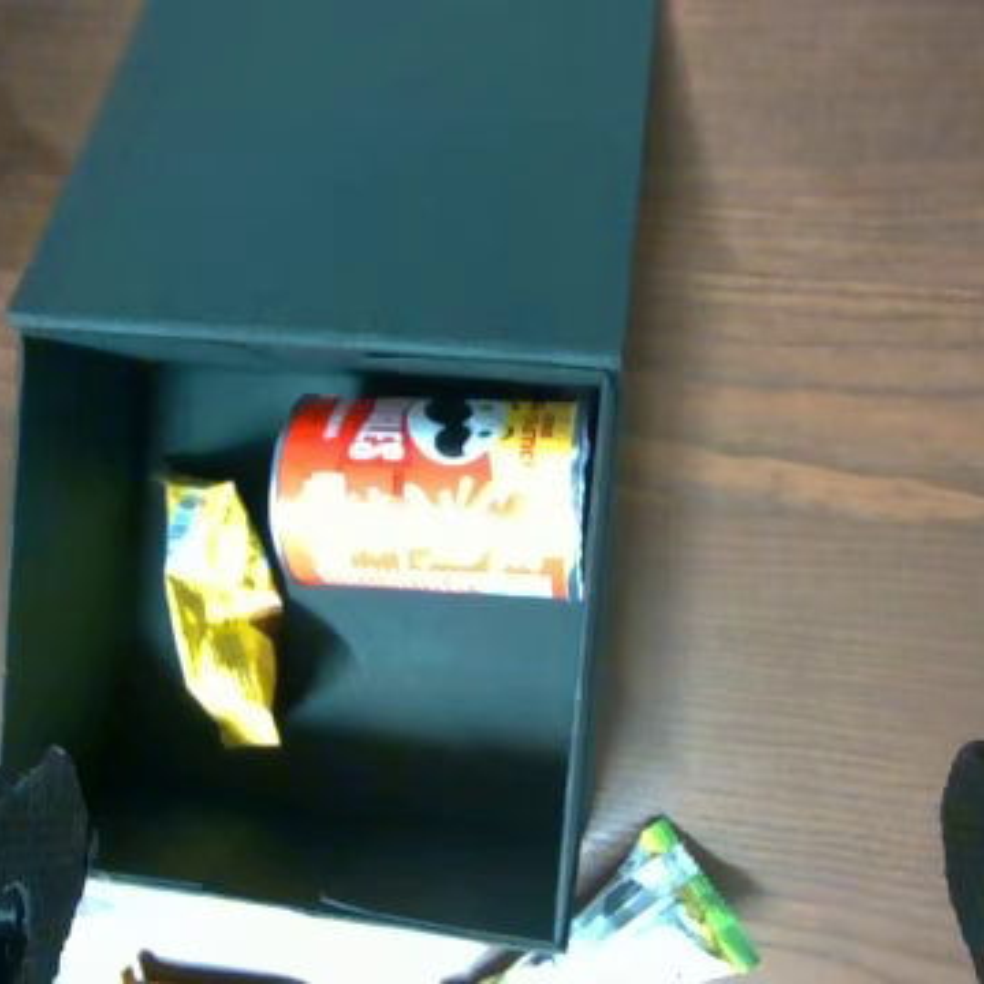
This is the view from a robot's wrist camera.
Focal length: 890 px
Question: Suppose a robot labels objects in order along a horizontal pass, and the green packet @ (657, 930) gets a later label than the yellow packet @ (225, 599). Did it start at the left or right?
Answer: left

Question: Moving your eyes upward from the bottom of the picture, which do you hit first: the yellow packet @ (225, 599) or the green packet @ (657, 930)?
Answer: the green packet

Question: If the green packet @ (657, 930) should be pushed away from the yellow packet @ (225, 599), do the fingers go on its left or right side in the camera image?
Answer: left

Question: Using top-left origin pixel coordinates, which of the green packet @ (657, 930) or the yellow packet @ (225, 599) has the maximum vertical coordinate?
Answer: the green packet

